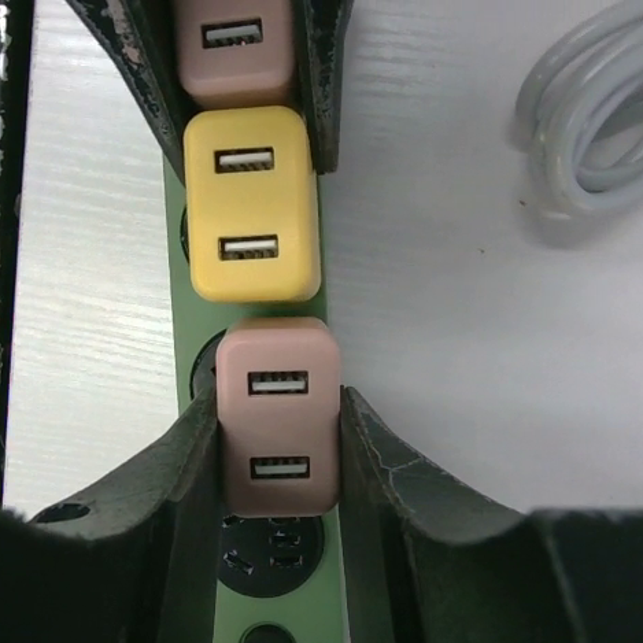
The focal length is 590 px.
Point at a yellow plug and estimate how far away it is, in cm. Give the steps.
Location: (251, 181)
Endpoints: (246, 108), (257, 301)
Apparent span = √((257 − 246)² + (301 − 108)²) = 193 px
Actual span ≈ 3.9 cm
Distance = focal length × actual span / apparent span = 590 × 3.9 / 193 = 11.9 cm
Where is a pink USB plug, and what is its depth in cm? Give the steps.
Location: (278, 357)
Endpoints: (278, 318), (278, 516)
Apparent span = 516 − 318 = 198 px
Actual span ≈ 4.2 cm
Distance = focal length × actual span / apparent span = 590 × 4.2 / 198 = 12.5 cm
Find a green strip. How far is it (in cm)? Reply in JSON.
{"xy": [307, 613], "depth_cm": 18.7}
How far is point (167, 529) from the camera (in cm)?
7.0
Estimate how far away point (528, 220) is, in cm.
19.9
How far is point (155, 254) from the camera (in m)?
0.21
